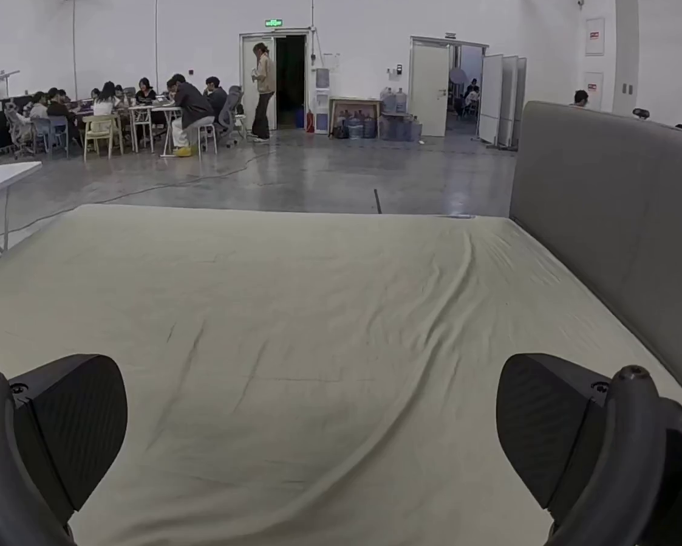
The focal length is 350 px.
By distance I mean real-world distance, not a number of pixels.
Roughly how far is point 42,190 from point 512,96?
7.688 meters

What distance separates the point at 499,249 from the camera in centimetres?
112.3

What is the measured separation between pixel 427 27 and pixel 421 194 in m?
4.791

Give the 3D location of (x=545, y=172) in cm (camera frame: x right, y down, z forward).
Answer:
(75.4, -32.7, 108.9)

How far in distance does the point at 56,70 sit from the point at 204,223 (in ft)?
29.055

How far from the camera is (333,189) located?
3.431 m

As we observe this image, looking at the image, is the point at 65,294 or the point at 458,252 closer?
the point at 65,294

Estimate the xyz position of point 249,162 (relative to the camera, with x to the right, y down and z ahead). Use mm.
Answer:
(-1213, -1445, 4283)

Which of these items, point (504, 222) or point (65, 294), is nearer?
point (65, 294)

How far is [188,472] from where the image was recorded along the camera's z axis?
44.2 centimetres

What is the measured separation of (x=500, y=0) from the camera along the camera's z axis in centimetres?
527.5

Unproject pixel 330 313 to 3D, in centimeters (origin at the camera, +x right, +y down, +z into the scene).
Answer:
(-2.5, 9.5, 81.4)

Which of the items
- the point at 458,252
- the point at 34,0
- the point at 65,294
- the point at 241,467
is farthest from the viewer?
the point at 34,0

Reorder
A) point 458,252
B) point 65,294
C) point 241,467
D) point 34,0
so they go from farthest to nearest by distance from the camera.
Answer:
point 34,0, point 458,252, point 65,294, point 241,467

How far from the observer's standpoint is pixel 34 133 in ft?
14.030

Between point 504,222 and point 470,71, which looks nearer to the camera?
point 504,222

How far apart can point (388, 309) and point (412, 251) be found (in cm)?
32.9

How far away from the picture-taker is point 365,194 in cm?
330.5

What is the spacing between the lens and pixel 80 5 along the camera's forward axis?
4.682 meters

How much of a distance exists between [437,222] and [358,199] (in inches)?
75.61

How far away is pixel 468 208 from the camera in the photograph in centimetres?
309.6

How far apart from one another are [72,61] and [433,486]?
31.493ft

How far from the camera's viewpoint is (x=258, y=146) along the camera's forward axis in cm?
525.8
